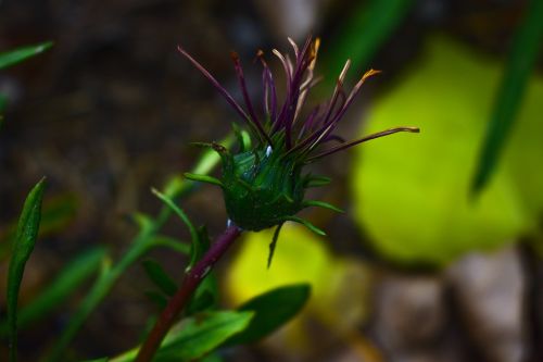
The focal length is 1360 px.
Prompt: Tell me how much more distant the point at column 269, row 298 is than the green leaf at pixel column 22, row 257. Answer in inches.
Response: 1.5 inches

Prompt: How long would a straight line from the green leaf at pixel column 22, row 257 to the flower stem at pixel column 186, row 292 be (inches)?
Response: 1.0 inches

Prompt: Estimate the true distance between the green calyx at pixel column 264, row 187 and the point at column 262, row 142. Answer in inches.
Response: 0.3 inches

Prompt: From the viewpoint of this shot, is the flower stem at pixel column 186, row 292 under 20 inches away? (yes/no)
Response: Yes

